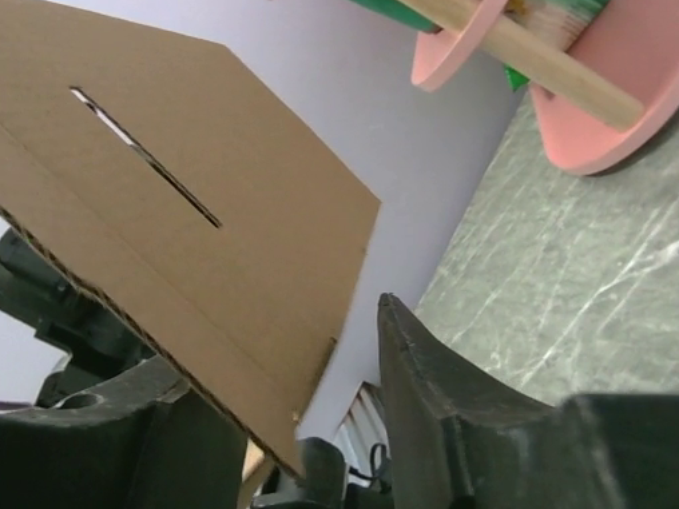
Q1. What distance separates the spot at [305, 203] from the camera in centimeters? Round it.
A1. ~21 cm

Q2. Which has the larger distance to the camera, the spot at [472, 281] or the spot at [511, 114]?
A2. the spot at [511, 114]

Q3. What is the distance between the camera and the spot at [14, 388] in centimeters? Round it.
A3. ~74 cm

Q4. From the camera's point of view, is the spot at [265, 20] more than 100 cm away?
A4. no

Q5. Tell me the distance from the viewpoint to the spot at [42, 319]. Report lengths in centimeters. Round it.
A5. ~37 cm

